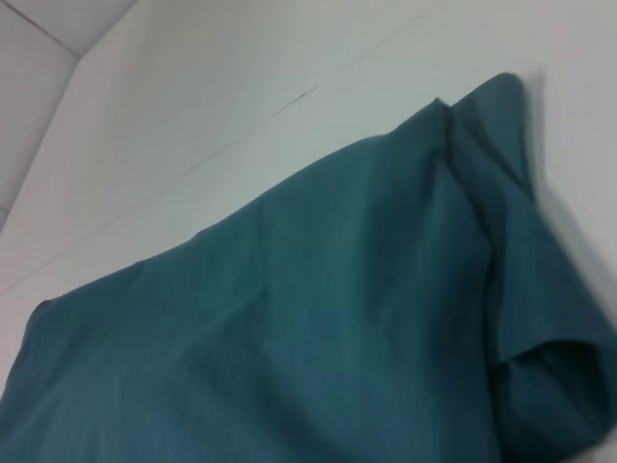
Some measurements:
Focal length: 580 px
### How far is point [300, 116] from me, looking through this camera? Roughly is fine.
454 mm

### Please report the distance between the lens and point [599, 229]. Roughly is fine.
238 mm

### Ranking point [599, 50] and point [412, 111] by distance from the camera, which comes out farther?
Point [412, 111]

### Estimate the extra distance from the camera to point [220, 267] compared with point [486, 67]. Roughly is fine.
78 mm

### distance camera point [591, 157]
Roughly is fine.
257 mm

